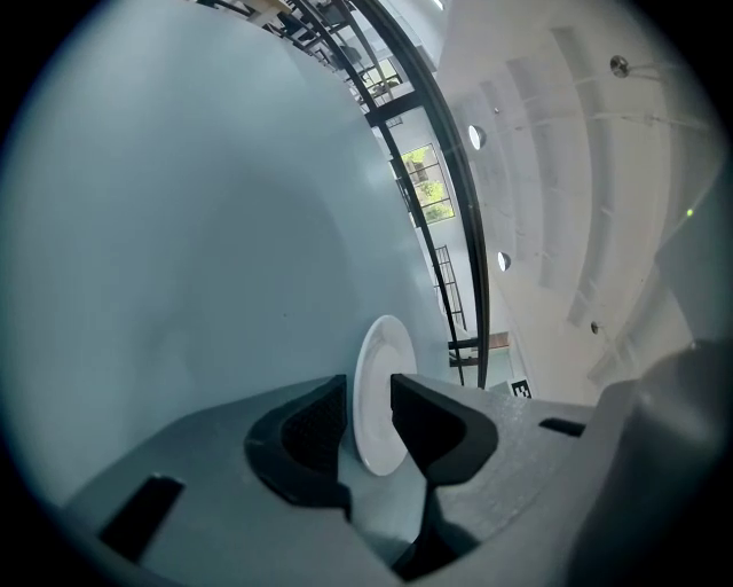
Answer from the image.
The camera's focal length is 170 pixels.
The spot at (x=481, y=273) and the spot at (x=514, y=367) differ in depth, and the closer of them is the spot at (x=481, y=273).
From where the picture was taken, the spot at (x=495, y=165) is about 4.09 meters away.
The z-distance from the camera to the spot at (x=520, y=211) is 3.95 meters.
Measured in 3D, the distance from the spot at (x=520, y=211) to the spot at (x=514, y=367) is 4.78 meters.
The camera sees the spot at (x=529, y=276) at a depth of 4.61 meters.
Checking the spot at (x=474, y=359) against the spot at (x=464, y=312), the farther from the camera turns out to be the spot at (x=464, y=312).
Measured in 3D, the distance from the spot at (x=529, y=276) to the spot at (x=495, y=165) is 3.83 meters.
